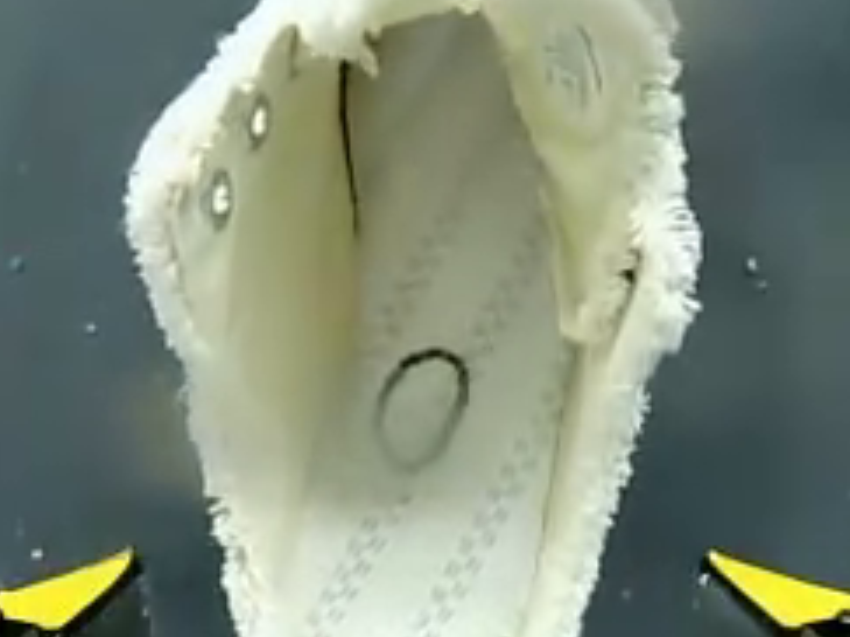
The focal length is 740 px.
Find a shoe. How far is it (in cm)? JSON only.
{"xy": [425, 288], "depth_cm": 19.9}
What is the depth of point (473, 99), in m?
0.211
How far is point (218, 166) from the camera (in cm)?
11.8
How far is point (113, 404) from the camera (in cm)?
20.1
